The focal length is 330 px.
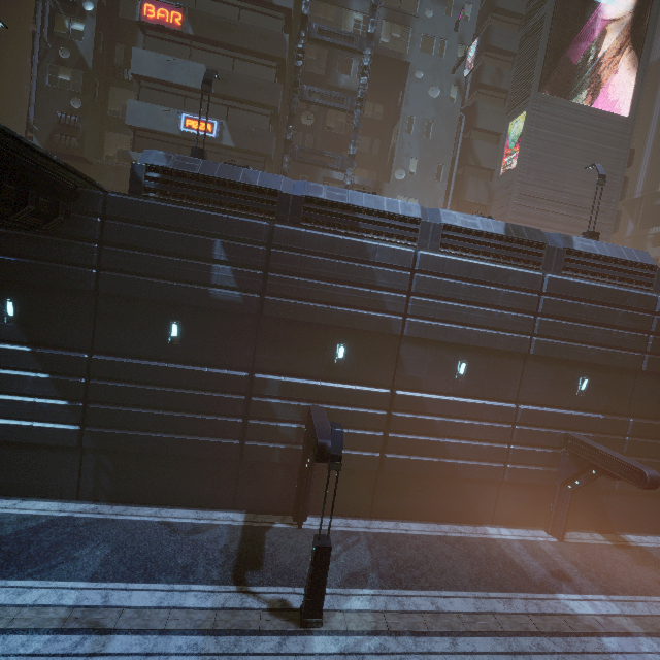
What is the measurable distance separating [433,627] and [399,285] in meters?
11.5

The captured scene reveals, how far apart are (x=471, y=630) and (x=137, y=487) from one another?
12821 millimetres

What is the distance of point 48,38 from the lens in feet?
67.5

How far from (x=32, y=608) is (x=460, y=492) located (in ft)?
50.4

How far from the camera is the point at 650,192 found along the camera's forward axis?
140 feet

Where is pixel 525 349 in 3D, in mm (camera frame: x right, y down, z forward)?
(8730, 852, 14742)

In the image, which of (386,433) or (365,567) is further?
(386,433)

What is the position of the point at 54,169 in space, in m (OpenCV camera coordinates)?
(-8.91, -5.18, 10.66)

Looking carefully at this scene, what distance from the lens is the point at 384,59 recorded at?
2517 cm

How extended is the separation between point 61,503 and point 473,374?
1759 centimetres

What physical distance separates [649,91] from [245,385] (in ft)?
216

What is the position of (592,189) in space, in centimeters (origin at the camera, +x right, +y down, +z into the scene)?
(2104, -1128, 2645)

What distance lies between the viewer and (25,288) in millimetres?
12047

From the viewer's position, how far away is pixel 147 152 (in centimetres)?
1295

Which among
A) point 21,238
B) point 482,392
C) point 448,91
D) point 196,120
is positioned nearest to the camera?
point 21,238

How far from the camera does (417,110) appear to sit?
25.5 meters

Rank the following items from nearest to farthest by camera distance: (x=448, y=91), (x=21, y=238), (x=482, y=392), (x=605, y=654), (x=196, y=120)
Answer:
(x=605, y=654) < (x=21, y=238) < (x=482, y=392) < (x=196, y=120) < (x=448, y=91)

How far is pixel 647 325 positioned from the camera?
15453 millimetres

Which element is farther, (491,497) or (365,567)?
(491,497)

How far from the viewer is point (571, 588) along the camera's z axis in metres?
12.5

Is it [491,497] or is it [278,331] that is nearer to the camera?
[278,331]

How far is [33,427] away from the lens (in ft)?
40.5

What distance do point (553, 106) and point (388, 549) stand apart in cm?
3221
